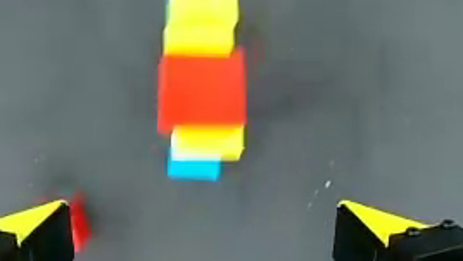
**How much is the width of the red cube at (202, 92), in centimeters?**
3.4 cm

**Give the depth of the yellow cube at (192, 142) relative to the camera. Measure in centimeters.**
15.7 cm

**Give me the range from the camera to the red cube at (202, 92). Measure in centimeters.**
14.8 cm

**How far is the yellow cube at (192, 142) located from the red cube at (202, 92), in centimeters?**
2.4 cm

